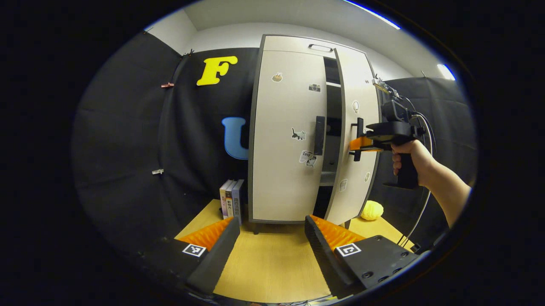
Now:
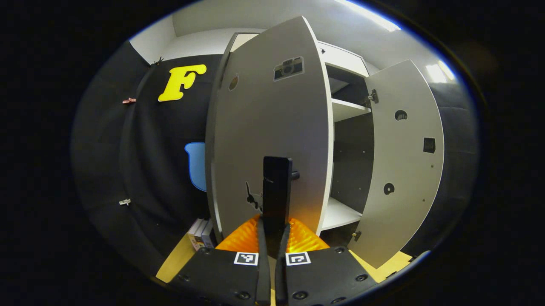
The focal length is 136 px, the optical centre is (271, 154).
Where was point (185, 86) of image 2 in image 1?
[221, 74]
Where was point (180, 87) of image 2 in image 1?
[216, 74]
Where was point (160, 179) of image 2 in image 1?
[196, 148]
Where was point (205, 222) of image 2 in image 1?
[235, 181]
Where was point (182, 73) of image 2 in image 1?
[216, 63]
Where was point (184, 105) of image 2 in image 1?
[221, 88]
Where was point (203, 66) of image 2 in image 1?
[234, 57]
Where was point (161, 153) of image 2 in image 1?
[199, 127]
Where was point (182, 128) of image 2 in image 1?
[220, 107]
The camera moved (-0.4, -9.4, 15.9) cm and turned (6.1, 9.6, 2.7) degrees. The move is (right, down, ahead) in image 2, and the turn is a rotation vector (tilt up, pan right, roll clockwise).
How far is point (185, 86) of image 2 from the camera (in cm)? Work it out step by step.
Match in image 1: (221, 74)
Lens distortion: too large to triangulate
Depth ~ 59.4 cm
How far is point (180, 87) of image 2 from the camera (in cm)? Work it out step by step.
Match in image 1: (216, 74)
Lens distortion: too large to triangulate
Depth ~ 58.7 cm
